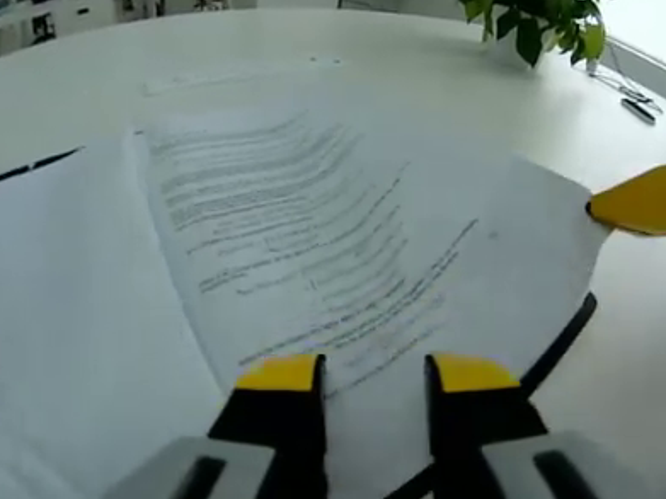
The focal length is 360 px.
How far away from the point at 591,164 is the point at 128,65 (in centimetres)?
62.7

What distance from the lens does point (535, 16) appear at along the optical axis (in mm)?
507

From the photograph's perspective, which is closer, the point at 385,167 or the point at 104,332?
the point at 104,332

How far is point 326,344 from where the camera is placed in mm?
146

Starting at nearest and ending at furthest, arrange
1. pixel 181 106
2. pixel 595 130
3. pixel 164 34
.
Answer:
pixel 181 106 → pixel 595 130 → pixel 164 34

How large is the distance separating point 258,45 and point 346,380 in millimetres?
544

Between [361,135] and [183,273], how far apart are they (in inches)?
7.21

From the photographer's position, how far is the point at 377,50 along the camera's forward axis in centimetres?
54.9

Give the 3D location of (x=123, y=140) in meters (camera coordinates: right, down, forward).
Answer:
(-0.172, -0.079, 0.244)

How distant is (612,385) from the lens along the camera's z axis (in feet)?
0.452

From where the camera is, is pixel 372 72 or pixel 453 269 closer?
pixel 453 269

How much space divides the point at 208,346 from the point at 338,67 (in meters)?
0.420

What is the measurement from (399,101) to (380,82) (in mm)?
66

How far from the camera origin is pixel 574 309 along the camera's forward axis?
169mm

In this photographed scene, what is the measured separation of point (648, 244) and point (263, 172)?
32.4 cm

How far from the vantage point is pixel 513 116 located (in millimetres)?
390

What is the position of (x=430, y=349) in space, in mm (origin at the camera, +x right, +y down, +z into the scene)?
(40, 44, 146)

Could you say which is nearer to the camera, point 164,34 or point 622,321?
point 622,321

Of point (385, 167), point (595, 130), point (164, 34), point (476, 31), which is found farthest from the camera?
point (476, 31)

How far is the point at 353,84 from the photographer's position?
399mm

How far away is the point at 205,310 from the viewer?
0.500ft

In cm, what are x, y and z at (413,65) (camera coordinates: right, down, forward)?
(12.1, -28.4, 49.4)

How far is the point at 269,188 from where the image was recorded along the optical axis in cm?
21.7
